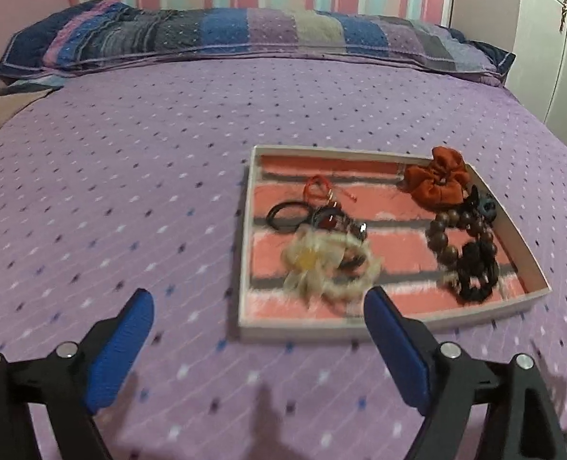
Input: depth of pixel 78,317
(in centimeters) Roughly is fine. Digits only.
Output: 21
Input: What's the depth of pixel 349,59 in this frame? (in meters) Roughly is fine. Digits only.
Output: 0.86
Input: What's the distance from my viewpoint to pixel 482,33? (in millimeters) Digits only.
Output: 988
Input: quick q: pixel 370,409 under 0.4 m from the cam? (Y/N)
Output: Y
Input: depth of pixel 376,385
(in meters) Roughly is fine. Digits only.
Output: 0.20
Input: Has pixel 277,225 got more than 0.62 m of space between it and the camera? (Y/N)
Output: N
